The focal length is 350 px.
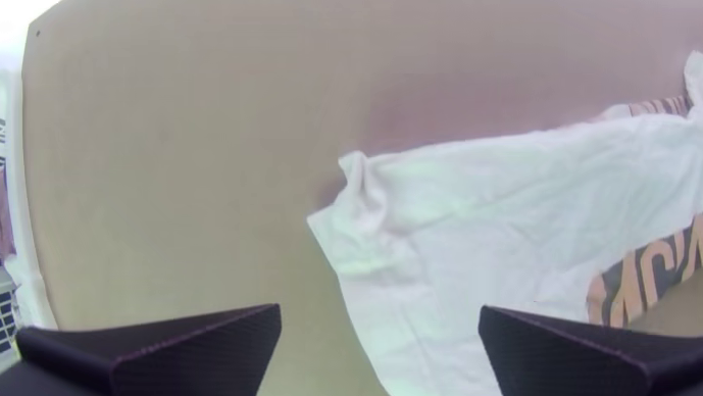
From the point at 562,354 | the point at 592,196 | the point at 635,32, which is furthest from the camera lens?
the point at 635,32

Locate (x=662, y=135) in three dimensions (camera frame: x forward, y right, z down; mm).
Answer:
(208, 261, -61)

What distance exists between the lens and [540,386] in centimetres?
6.8

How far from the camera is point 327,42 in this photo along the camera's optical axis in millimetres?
238

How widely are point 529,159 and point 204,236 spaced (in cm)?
22.6

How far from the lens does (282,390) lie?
23.2 cm

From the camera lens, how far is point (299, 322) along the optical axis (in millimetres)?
234

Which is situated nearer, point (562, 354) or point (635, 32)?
point (562, 354)

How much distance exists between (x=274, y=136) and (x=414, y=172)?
0.097 metres

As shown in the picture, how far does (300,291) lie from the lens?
23.4cm

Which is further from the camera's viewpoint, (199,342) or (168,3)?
(168,3)

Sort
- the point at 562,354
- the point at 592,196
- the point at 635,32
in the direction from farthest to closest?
the point at 635,32 > the point at 592,196 > the point at 562,354

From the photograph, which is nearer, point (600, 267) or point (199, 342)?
point (199, 342)

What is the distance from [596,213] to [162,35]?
0.362 m

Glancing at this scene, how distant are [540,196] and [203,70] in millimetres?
255

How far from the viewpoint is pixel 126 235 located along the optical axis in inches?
9.00

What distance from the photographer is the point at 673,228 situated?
21.7 centimetres

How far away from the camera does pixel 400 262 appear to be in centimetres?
21.9

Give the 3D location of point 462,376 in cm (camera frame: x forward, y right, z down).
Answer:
(21.4, 7.6, 12.4)

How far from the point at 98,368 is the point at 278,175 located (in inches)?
7.88

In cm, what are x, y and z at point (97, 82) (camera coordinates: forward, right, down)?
(22.9, -21.6, -10.2)

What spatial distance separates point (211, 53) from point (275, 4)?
0.199ft

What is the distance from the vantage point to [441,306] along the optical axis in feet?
0.712
